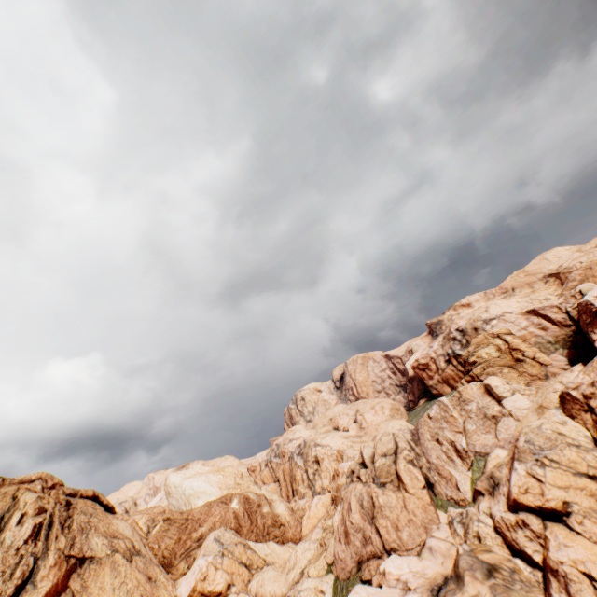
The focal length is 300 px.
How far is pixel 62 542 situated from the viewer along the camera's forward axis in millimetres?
31641

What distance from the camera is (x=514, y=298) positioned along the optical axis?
78188 mm

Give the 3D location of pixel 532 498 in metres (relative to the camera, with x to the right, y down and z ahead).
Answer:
(15.25, 13.06, 19.48)

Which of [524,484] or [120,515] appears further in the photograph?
[120,515]

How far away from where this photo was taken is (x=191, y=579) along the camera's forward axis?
36.0 meters

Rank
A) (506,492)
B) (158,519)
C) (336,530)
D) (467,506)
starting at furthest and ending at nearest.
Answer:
(158,519) → (336,530) → (467,506) → (506,492)

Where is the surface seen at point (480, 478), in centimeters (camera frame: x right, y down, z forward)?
(1493, 1470, 2444)

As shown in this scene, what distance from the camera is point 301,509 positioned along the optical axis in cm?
5962

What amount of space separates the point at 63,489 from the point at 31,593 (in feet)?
52.7

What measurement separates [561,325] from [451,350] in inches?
2096

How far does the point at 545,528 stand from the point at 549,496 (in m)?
1.92

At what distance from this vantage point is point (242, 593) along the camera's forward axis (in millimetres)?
35781

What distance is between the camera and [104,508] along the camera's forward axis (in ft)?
157

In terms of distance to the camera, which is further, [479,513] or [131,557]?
[131,557]

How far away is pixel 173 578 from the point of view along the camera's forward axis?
38844 millimetres

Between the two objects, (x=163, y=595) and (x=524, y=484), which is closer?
(x=524, y=484)

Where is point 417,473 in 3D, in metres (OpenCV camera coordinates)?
(10.84, 15.94, 27.20)

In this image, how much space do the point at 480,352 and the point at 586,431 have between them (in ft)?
39.3

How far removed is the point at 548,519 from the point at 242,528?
42.2 metres

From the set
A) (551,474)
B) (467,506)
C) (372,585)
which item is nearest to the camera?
(551,474)

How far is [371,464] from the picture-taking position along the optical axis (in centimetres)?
3272

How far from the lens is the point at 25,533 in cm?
3016

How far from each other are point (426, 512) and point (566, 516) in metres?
10.2
